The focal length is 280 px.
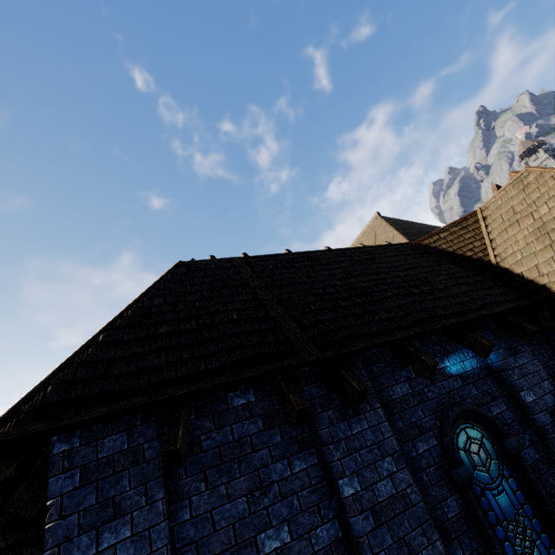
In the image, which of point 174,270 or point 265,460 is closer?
point 265,460

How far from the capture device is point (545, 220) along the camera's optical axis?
20.7 ft

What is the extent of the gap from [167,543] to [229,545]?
656mm

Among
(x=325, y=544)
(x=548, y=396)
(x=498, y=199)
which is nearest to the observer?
(x=325, y=544)

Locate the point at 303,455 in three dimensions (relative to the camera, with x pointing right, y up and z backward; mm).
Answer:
(328, -2288, -3562)

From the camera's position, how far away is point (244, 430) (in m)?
3.53

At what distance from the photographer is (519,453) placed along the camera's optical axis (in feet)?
14.1

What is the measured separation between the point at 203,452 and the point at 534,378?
5.90m

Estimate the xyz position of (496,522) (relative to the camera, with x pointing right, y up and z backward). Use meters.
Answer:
(3.01, -3.36, -3.81)

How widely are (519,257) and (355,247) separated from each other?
12.5 feet

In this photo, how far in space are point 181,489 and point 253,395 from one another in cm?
127

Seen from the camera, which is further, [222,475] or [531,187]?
[531,187]

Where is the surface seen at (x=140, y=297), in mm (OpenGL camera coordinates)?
(-2363, -338, -4801)

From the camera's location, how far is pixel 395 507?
11.0 feet

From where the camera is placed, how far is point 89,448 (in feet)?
9.39

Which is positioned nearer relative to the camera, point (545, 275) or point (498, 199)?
point (545, 275)

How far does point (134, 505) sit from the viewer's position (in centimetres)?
273

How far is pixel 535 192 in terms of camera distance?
684 cm

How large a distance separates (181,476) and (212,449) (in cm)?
40

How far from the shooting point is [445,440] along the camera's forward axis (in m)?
4.12

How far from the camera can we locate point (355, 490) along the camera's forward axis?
3.33 m

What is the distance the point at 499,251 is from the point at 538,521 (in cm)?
564

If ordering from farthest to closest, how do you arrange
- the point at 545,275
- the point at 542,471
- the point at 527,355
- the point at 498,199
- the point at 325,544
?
1. the point at 498,199
2. the point at 545,275
3. the point at 527,355
4. the point at 542,471
5. the point at 325,544
